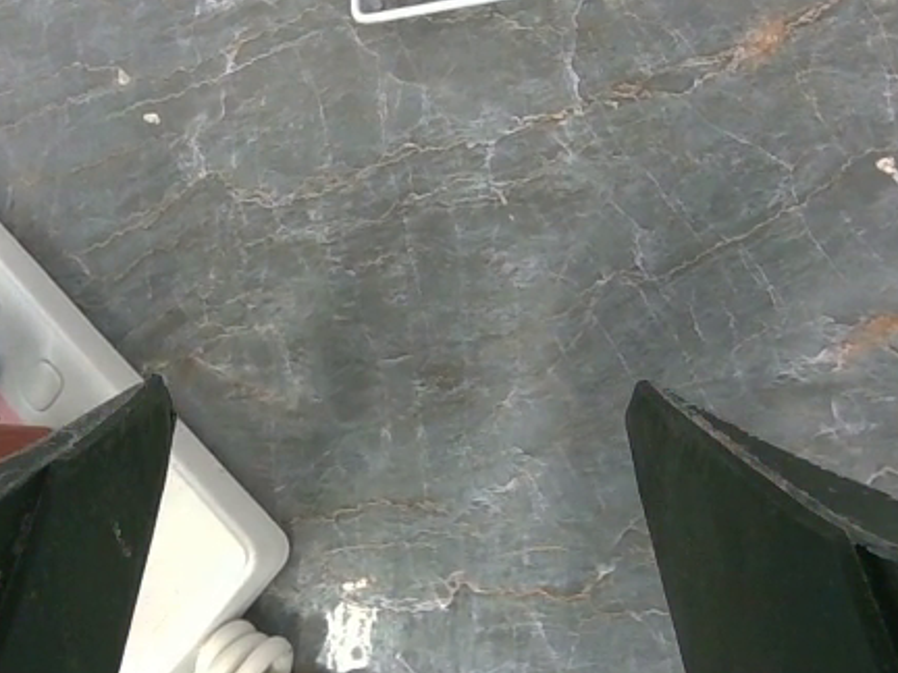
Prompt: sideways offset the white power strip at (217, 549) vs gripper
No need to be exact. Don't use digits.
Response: fifty-nine millimetres to the left

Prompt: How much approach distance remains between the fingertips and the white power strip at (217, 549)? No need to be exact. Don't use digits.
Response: twenty-three millimetres

